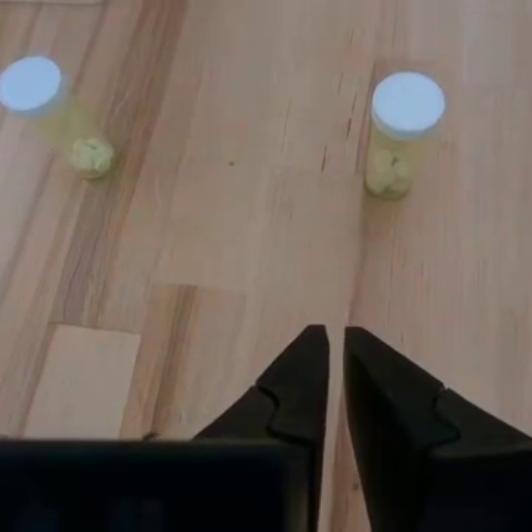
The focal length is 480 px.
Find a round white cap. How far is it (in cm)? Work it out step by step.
Pixel: (31, 87)
Opposite edges: (7, 107), (56, 64)
Apparent span = sqrt((56 - 7)**2 + (107 - 64)**2) = 65 px
Actual span ~ 2.6 cm
Distance from the camera = focal length * actual span / apparent span = 480 * 2.6 / 65 = 19.2 cm
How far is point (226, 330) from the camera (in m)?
0.218
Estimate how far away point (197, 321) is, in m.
0.220
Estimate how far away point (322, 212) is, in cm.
23.3
